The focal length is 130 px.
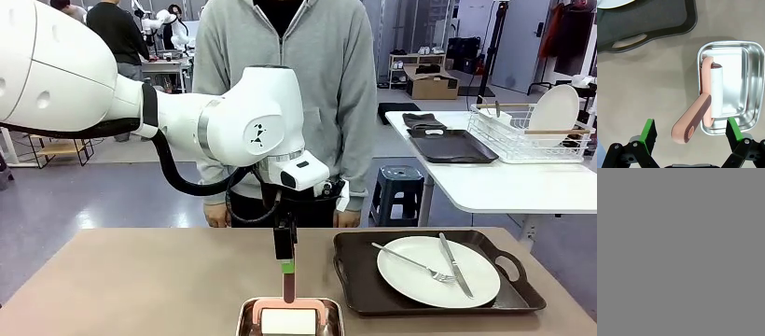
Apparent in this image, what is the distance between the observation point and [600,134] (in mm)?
344

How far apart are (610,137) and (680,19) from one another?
0.390 metres

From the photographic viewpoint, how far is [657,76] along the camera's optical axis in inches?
10.79

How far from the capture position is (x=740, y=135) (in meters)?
0.104

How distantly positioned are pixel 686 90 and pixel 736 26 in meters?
0.178

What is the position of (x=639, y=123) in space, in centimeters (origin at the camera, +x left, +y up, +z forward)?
(11.1, -10.3, 31.4)

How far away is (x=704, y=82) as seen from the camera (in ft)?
0.697

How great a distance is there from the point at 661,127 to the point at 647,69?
153mm

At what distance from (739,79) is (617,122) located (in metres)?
0.340

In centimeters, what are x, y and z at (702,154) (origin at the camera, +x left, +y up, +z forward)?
(-6.3, -21.3, 33.7)

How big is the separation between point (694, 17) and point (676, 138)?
0.649ft

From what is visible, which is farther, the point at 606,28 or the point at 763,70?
the point at 606,28

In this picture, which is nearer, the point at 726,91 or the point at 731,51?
the point at 731,51

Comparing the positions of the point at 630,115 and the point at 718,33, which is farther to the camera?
the point at 630,115

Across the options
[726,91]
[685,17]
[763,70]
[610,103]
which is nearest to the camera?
[763,70]

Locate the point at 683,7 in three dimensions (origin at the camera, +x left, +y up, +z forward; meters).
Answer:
(-0.002, 0.154, 0.224)

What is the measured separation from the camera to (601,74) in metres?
0.281

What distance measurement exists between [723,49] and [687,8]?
111 millimetres

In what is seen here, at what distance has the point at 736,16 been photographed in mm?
224

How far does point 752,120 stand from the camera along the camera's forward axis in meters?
0.241

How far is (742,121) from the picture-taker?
261 millimetres

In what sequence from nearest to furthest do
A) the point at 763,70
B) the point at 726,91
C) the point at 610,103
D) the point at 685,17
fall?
the point at 763,70, the point at 685,17, the point at 726,91, the point at 610,103

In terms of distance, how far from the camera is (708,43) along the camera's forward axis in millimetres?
193
